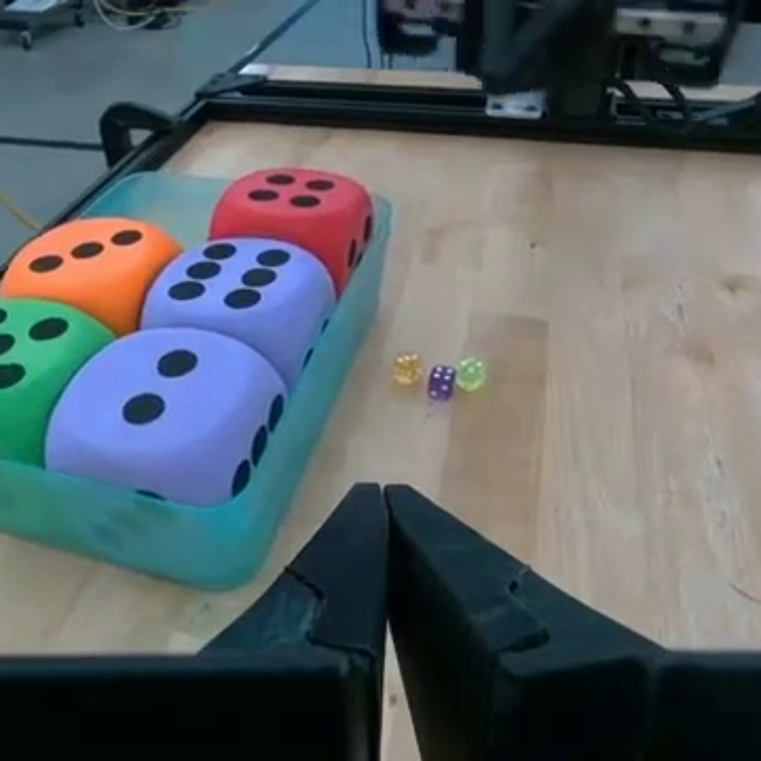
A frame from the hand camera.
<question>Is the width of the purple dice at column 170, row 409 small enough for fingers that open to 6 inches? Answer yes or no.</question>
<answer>Yes.</answer>
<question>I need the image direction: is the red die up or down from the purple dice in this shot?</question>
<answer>Up.</answer>
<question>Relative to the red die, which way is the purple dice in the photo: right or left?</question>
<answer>Left.</answer>
